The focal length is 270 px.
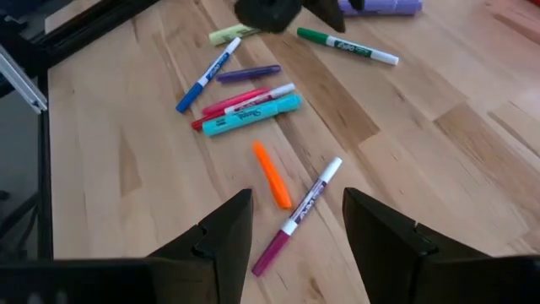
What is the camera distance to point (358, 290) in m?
0.229

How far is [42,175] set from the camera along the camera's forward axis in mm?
396

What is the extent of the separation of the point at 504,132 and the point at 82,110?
1.830 ft

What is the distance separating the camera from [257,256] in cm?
26.4

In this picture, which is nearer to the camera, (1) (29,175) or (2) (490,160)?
(2) (490,160)

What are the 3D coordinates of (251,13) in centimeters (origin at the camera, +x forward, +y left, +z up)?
(21.5, 1.8, 11.0)

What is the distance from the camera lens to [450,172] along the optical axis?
0.815 feet

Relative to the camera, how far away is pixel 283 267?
254 millimetres

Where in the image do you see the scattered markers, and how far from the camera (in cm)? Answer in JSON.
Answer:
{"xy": [252, 106], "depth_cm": 32.6}

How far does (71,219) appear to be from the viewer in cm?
34.9

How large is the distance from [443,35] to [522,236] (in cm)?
22.4

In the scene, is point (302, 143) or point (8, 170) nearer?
point (302, 143)

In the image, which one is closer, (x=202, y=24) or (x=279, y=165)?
(x=279, y=165)

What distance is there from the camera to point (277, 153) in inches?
12.04

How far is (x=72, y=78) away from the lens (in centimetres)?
48.2

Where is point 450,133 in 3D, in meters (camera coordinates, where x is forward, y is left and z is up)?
(0.263, -0.171, 0.017)

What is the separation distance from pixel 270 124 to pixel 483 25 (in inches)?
10.35

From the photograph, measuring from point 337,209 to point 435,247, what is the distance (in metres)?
0.205
